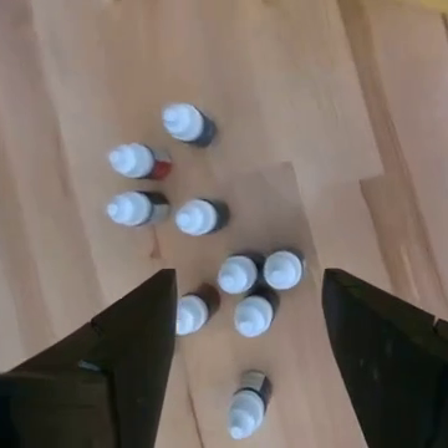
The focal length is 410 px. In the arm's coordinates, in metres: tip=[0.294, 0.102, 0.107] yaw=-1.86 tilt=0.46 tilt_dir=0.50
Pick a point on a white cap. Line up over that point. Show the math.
White cap: pixel (284, 269)
Spot straight below the gripper: (309, 247)
Error right in the picture ≈ -0.006 m
Error up in the picture ≈ -0.007 m
Picture right, in the arm's axes = (cos(yaw), sin(yaw)) = (cos(-1.86), sin(-1.86)) = (-0.285, -0.958)
Picture up, in the arm's axes = (-sin(yaw), cos(yaw)) = (0.958, -0.285)
Move = error right · picture right + error up · picture up = -0.006 · (-0.285, -0.958) + (-0.007) · (0.958, -0.285) = (-0.005, 0.008) m
Target = tip + move = (0.294, 0.102) + (-0.005, 0.008) = (0.289, 0.110) m
Length of the move = √((-0.005)² + 0.008²) = 0.009 m
Lined up before the move (within 0.02 m)? 0.009 < 0.02, so yes
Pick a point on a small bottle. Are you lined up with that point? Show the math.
Small bottle: pixel (137, 209)
Spot straight below the gripper: (309, 247)
Error right in the picture ≈ -0.081 m
Error up in the picture ≈ 0.020 m
Picture right, in the arm's axes = (cos(yaw), sin(yaw)) = (cos(-1.86), sin(-1.86)) = (-0.285, -0.958)
Picture up, in the arm's axes = (-sin(yaw), cos(yaw)) = (0.958, -0.285)
Move = error right · picture right + error up · picture up = -0.081 · (-0.285, -0.958) + 0.020 · (0.958, -0.285) = (0.042, 0.072) m
Target = tip + move = (0.294, 0.102) + (0.042, 0.072) = (0.336, 0.174) m
Length of the move = √(0.042² + 0.072²) = 0.083 m
Lined up (within 0.02 m)? 0.083 ≥ 0.02, so no
